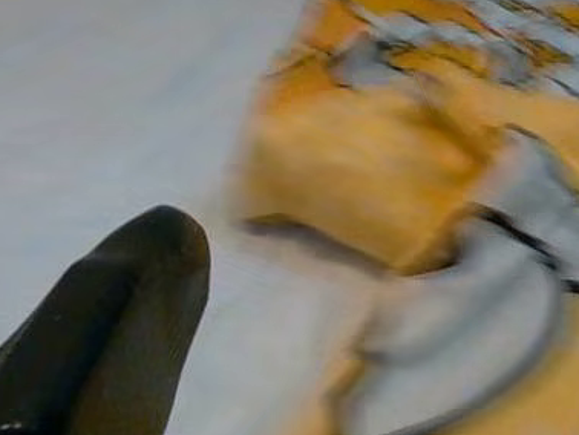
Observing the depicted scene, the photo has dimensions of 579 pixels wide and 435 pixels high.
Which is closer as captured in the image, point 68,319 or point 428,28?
point 68,319

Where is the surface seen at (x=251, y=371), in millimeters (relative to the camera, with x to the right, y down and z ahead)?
(-16, 66, 276)

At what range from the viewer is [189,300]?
100mm

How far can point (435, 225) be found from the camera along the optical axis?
28.9 centimetres

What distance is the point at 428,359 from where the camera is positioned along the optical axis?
0.236 meters

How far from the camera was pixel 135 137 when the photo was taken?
468 millimetres

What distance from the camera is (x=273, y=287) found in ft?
1.038

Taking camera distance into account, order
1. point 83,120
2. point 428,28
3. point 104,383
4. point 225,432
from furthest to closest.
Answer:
point 428,28 > point 83,120 > point 225,432 > point 104,383

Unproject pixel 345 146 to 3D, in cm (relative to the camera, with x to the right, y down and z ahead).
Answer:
(2.9, -3.7, 32.4)

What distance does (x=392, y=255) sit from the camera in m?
0.306

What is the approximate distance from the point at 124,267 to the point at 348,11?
0.654 m

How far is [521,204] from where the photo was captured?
0.828ft

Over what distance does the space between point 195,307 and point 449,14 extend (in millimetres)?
661

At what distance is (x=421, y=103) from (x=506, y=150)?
0.080 m

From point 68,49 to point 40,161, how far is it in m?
0.222

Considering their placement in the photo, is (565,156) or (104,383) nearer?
(104,383)

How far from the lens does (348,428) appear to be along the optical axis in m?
0.231

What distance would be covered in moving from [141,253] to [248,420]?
18.8 centimetres

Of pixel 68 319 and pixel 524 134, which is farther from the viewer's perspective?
pixel 524 134

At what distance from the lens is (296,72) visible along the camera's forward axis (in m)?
0.533

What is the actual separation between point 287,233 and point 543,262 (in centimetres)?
14.7

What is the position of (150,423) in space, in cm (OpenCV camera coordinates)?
(-1.7, 2.6, 8.3)

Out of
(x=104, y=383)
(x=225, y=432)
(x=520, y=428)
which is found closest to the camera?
(x=104, y=383)
